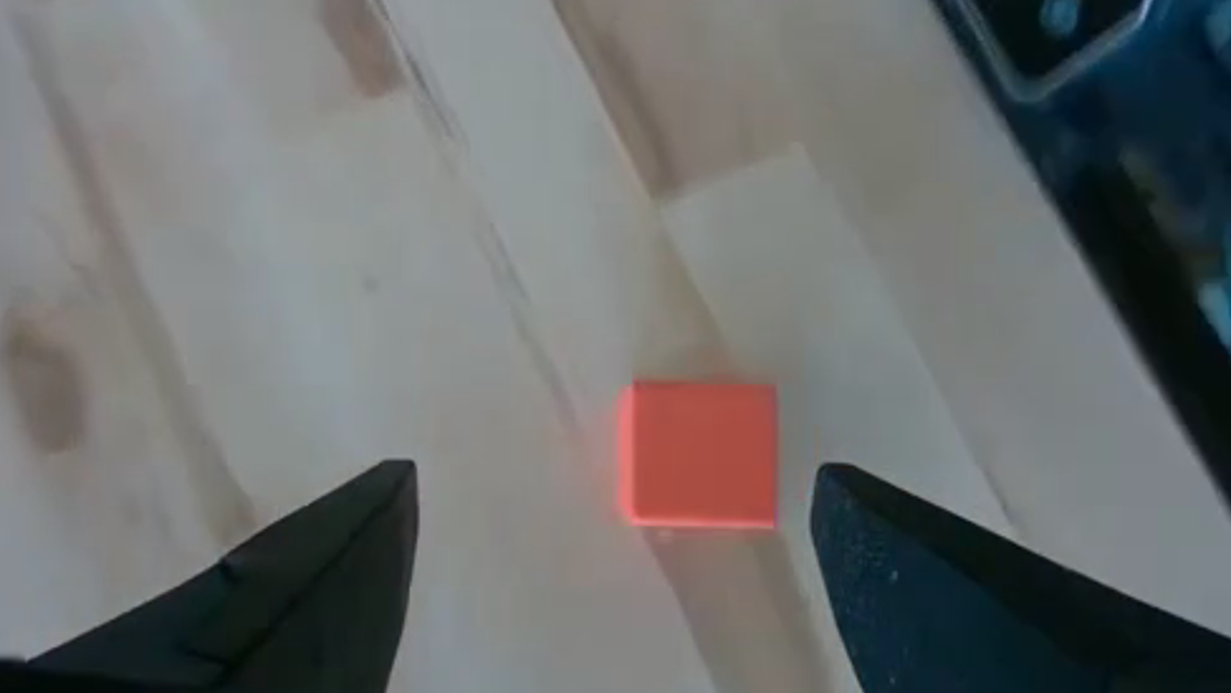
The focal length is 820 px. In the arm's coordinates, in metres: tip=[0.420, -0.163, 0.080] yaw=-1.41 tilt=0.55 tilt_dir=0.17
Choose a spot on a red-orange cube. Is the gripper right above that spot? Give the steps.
Red-orange cube: at (703, 453)
Spot straight below the gripper: (602, 516)
Gap right in the picture ≈ 0.019 m
Gap up in the picture ≈ 0.012 m
Picture right, in the arm's axes = (cos(yaw), sin(yaw)) = (cos(-1.41), sin(-1.41)) = (0.160, -0.987)
Picture up, in the arm's axes = (-sin(yaw), cos(yaw)) = (0.987, 0.160)
Move = gap right × picture right + gap up × picture up = 0.019 × (0.160, -0.987) + 0.012 × (0.987, 0.160) = (0.015, -0.017) m
Target = tip + move = (0.420, -0.163) + (0.015, -0.017) = (0.435, -0.180) m
Distance to move = √(0.015² + (-0.017)²) = 0.023 m
Lined up (within 0.02 m)? 0.023 ≥ 0.02, so no
